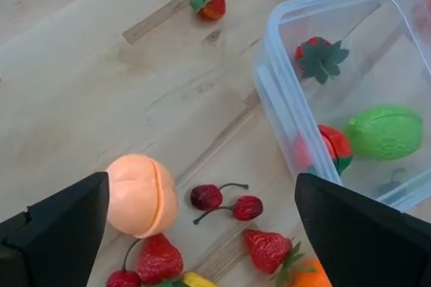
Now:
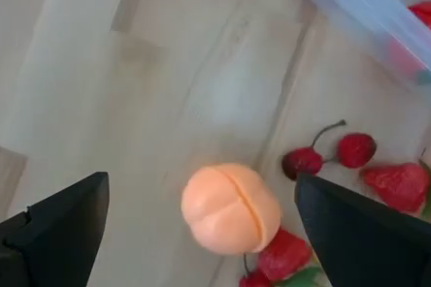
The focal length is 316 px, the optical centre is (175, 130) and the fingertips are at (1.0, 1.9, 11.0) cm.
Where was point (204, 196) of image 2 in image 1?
[129, 168]
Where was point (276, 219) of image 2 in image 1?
[171, 215]
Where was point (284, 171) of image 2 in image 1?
[191, 199]
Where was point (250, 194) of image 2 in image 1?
[163, 182]
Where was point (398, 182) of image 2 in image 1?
[268, 242]
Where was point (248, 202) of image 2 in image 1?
[158, 186]
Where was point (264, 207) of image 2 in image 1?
[168, 199]
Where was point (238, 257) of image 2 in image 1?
[123, 249]
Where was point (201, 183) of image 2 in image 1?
[130, 160]
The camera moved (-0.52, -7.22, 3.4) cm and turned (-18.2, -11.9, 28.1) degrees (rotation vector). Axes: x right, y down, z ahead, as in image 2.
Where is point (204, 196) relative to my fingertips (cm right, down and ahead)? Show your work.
Same point in image 1: (129, 168)
Lens distortion: small
With the camera's turn undone = (129, 168) rotated by (18.2, 11.9, -28.1) degrees = (192, 72)
Disparity in y = 72 - 196 = -124 px
Pixels from centre = 72 - 130 = -58 px
Depth = (focal length · move down - pixels from centre · move ahead) / disparity = (316 · (-7.22) - (-58) · 3.4) / (-124) = (-2281.52 - (-197.2)) / (-124) = -2084.32 / (-124) = 16.8 cm
Right of the camera = (x - centre x) · depth / focal length = (204 - 175) · 16.8 / 316 = 1.5 cm
Down from the camera = (y - centre y) · depth / focal length = (196 - 130) · 16.8 / 316 = 3.5 cm
From the fingertips = (right, down, depth) - fingertips = (1.5, 3.5, 16.8) - (1.0, 1.9, 11.0) = (0.5, 1.6, 5.8) cm
Between the fingers? no
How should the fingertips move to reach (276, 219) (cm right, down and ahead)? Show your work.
Same point in image 1: (171, 215)
Lens distortion: small
With the camera's turn undone = (171, 215) rotated by (18.2, 11.9, -28.1) degrees = (251, 93)
Disparity in y = 93 - 219 = -126 px
Pixels from centre = 93 - 130 = -37 px
Depth = (focal length · move down - pixels from centre · move ahead) / disparity = (316 · (-7.22) - (-37) · 3.4) / (-126) = (-2281.52 - (-125.8)) / (-126) = -2155.72 / (-126) = 17.1 cm
Right of the camera = (x - centre x) · depth / focal length = (276 - 175) · 17.1 / 316 = 5.5 cm
Down from the camera = (y - centre y) · depth / focal length = (219 - 130) · 17.1 / 316 = 4.8 cm
From the fingertips = (right, down, depth) - fingertips = (5.5, 4.8, 17.1) - (1.0, 1.9, 11.0) = (4.5, 2.9, 6.1) cm
Between the fingers? no
